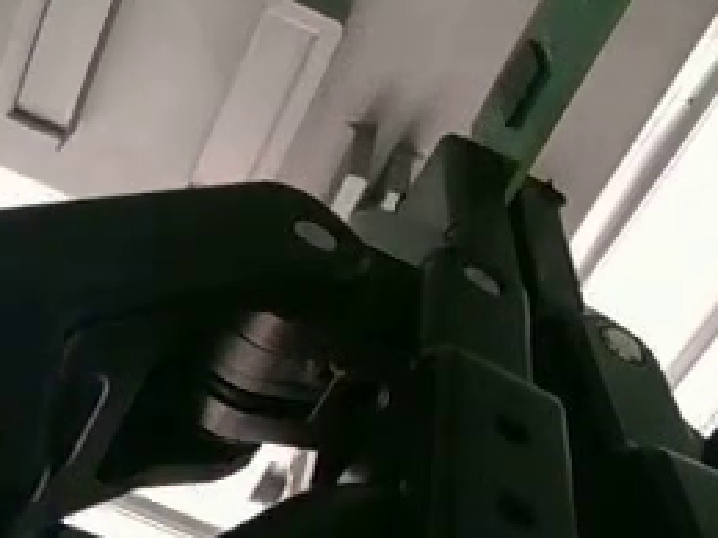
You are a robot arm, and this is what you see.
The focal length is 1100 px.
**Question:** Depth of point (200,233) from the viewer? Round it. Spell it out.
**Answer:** Eleven centimetres

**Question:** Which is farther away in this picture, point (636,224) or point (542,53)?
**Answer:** Point (636,224)

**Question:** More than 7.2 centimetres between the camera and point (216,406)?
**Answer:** Yes

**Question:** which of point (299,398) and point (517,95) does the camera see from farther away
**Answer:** Point (517,95)

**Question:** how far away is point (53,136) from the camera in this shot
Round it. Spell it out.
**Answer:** Twenty-five centimetres

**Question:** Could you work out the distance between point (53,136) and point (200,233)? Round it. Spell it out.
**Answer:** Sixteen centimetres

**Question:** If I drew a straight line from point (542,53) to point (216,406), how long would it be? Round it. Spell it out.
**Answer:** Eight centimetres

